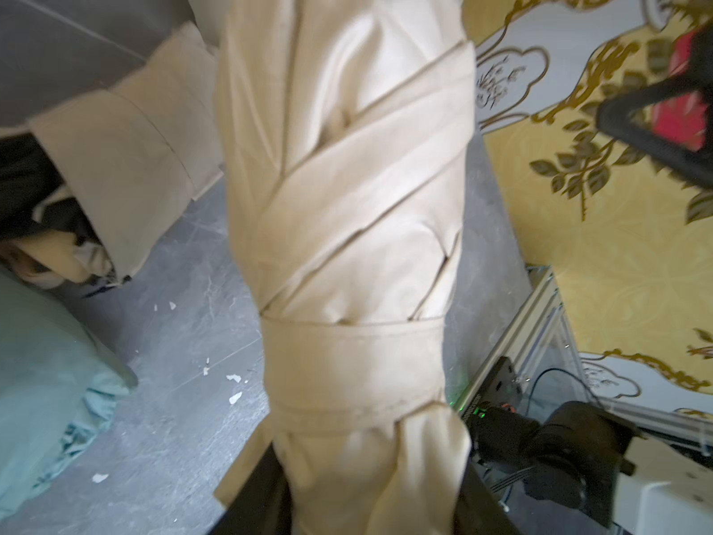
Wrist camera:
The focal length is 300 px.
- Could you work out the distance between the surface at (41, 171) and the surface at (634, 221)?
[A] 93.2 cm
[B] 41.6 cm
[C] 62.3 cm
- C
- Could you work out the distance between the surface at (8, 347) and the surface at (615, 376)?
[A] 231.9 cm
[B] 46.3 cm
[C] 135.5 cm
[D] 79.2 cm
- D
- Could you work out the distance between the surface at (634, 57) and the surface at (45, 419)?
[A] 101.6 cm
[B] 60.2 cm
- B
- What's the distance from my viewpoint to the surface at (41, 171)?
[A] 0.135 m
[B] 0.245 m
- A
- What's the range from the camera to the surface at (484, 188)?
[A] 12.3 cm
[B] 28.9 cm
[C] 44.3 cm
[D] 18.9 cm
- C
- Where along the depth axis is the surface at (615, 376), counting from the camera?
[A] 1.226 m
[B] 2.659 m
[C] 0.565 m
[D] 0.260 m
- C
